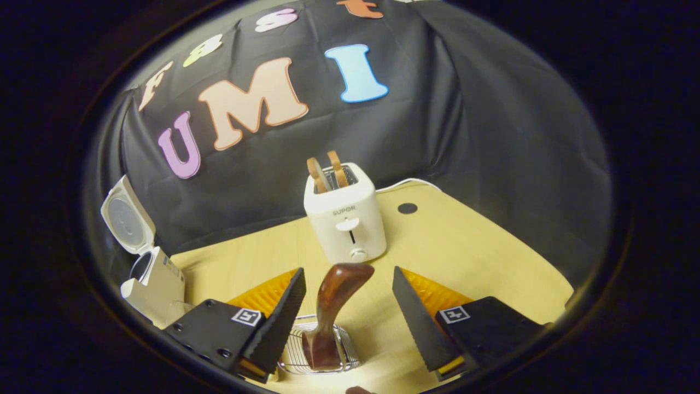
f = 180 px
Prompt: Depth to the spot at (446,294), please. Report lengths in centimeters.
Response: ~9.0 centimeters

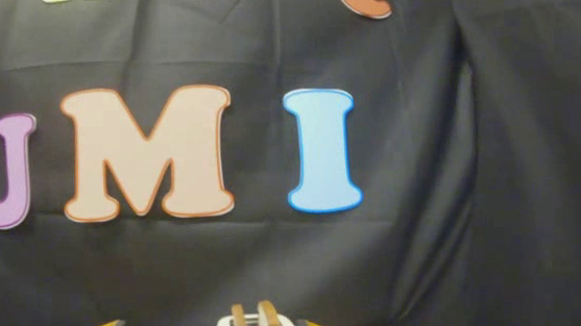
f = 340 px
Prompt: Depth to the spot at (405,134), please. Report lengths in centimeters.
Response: ~82.3 centimeters

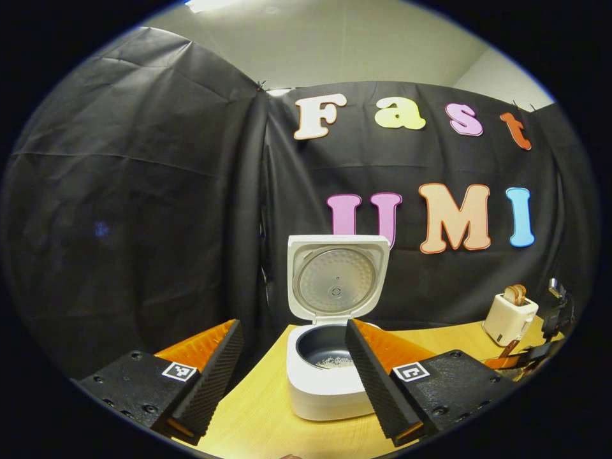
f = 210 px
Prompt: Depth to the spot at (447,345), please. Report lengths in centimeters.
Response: ~43.4 centimeters

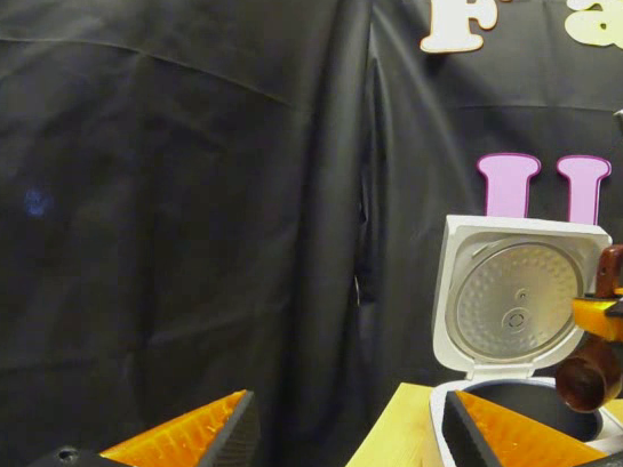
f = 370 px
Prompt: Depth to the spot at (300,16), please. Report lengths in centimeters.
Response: ~60.7 centimeters

